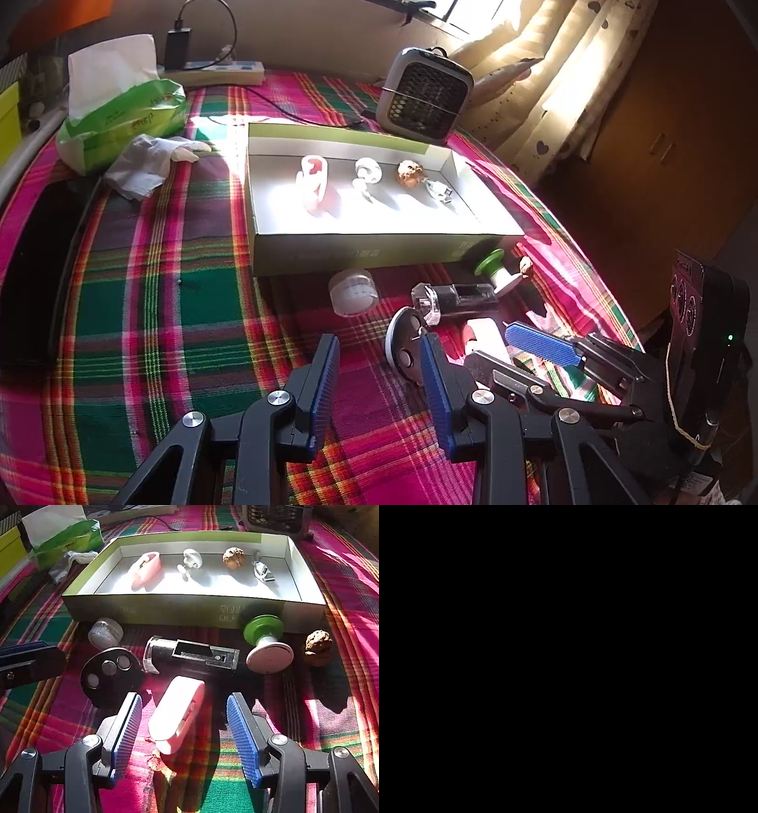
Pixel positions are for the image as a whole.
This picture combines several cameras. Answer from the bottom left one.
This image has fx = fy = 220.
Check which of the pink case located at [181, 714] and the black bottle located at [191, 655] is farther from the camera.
The black bottle.
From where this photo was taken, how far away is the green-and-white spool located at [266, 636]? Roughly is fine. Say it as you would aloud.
Fifteen centimetres.
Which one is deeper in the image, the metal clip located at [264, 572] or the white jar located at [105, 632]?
The metal clip.
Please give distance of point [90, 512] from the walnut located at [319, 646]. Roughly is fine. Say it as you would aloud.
Sixty-five centimetres.
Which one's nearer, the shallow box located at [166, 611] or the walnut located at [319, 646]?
The walnut.
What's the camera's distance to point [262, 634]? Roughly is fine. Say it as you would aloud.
Fifteen centimetres.
